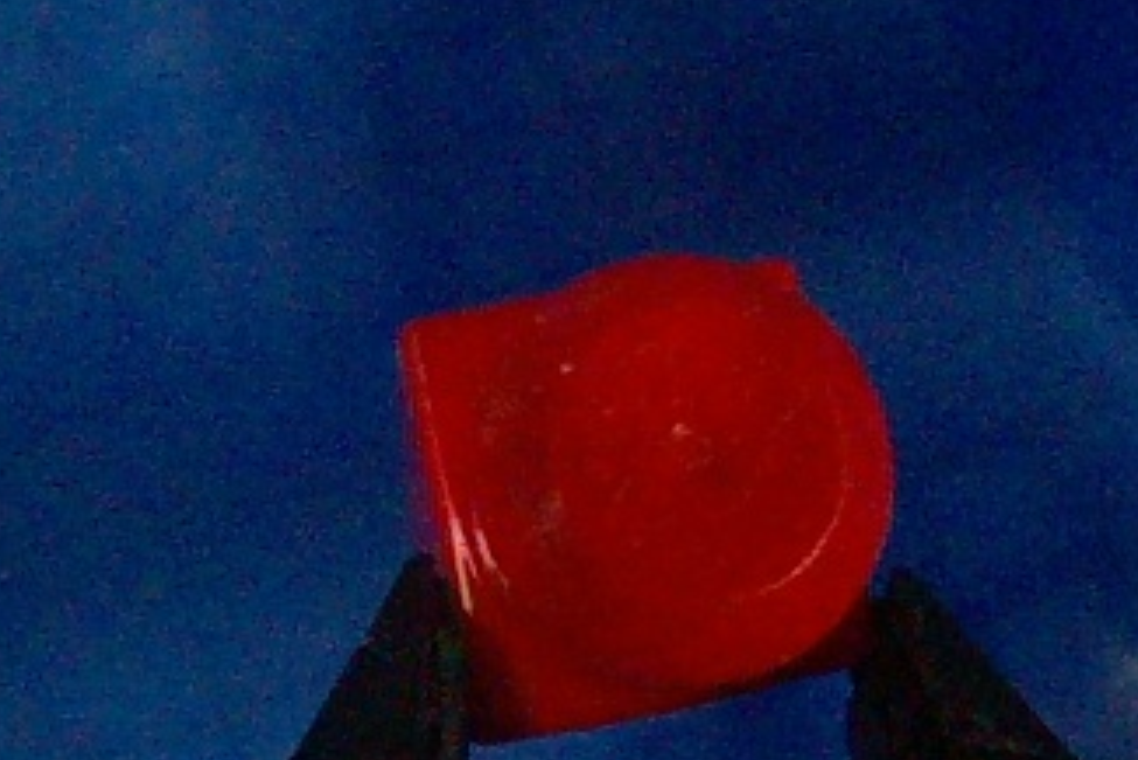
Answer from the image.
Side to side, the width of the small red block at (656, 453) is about 32 mm.
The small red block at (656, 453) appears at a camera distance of 89 mm.
